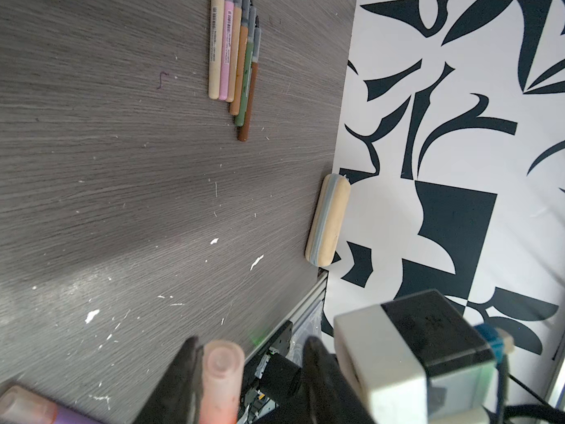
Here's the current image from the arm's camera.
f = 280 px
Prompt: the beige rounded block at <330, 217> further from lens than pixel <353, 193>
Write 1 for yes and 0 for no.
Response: 0

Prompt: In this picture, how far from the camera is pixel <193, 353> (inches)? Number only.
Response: 3.2

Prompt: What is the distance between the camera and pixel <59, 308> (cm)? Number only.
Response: 17.8

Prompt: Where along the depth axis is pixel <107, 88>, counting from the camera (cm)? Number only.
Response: 17.2

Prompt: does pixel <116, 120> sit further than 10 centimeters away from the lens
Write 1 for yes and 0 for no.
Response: 1

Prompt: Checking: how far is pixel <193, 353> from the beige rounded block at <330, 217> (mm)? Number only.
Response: 489

